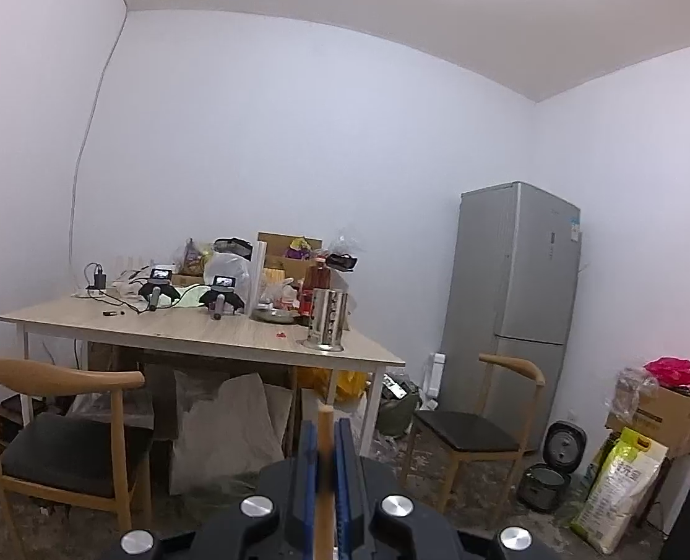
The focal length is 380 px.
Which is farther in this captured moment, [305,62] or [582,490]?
[305,62]

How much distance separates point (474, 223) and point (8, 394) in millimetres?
2818

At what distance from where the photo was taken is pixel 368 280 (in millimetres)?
2375

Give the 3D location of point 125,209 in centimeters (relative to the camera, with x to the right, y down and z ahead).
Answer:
(-130.7, -47.9, 201.8)

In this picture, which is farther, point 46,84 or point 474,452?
point 46,84

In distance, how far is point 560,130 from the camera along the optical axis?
7.950 ft

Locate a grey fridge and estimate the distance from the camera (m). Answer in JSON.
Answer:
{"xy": [510, 309], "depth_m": 1.944}

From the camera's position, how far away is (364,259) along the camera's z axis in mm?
2367

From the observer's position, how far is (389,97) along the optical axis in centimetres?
241.3

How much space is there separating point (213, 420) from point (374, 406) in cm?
66.5

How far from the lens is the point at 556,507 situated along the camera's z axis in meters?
1.410

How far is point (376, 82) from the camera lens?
2.391 m

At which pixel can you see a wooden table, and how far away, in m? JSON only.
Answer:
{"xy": [207, 333], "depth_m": 1.013}

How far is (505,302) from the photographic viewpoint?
6.369 ft

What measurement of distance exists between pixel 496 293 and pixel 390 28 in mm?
1969

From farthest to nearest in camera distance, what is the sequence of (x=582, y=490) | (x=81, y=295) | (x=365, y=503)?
(x=582, y=490), (x=81, y=295), (x=365, y=503)

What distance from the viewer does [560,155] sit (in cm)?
241.9

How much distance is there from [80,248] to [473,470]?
2680 millimetres

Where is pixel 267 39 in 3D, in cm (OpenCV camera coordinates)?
(-48.8, -168.3, 220.8)
